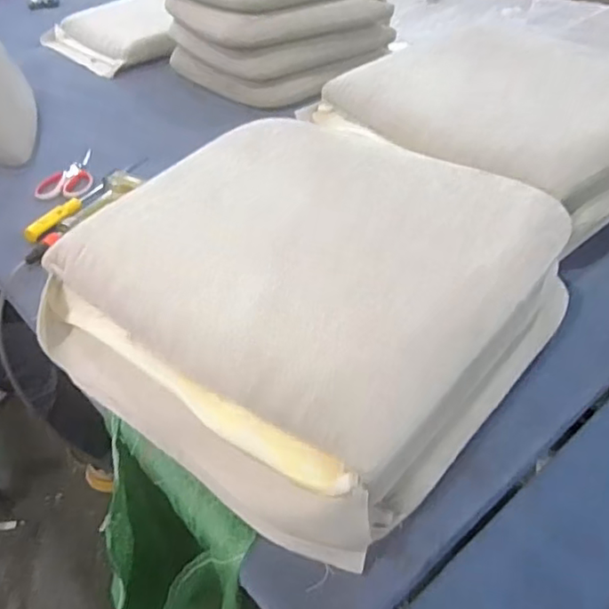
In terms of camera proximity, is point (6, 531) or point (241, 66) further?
point (6, 531)

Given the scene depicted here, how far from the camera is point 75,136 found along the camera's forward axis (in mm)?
1219

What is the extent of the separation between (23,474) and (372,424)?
51.75 inches

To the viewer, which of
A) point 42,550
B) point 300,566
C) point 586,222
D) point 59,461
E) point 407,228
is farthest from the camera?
point 59,461

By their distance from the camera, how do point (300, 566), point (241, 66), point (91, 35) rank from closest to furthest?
point (300, 566) → point (241, 66) → point (91, 35)

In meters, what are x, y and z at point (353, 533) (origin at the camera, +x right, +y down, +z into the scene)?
(0.035, 0.168, 0.429)

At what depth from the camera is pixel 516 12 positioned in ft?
6.842

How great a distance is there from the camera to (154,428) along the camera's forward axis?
61.3 cm

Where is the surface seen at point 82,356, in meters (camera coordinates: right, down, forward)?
(-0.238, 0.056, 0.625)

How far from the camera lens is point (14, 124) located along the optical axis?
44.51 inches

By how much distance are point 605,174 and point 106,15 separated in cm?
153.3

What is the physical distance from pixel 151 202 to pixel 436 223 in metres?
0.303

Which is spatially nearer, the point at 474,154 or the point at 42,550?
the point at 474,154

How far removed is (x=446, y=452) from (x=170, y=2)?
49.21 inches

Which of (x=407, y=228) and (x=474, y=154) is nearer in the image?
(x=407, y=228)

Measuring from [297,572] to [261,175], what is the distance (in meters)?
0.416

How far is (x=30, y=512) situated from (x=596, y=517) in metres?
1.272

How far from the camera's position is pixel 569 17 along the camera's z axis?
2.052 metres

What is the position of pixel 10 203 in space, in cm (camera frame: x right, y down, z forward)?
(-52.4, -17.9, 104.1)

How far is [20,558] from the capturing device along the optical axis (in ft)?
4.334

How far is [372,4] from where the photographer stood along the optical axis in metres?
1.244

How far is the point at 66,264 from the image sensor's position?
0.618 metres

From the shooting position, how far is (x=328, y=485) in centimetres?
41.8
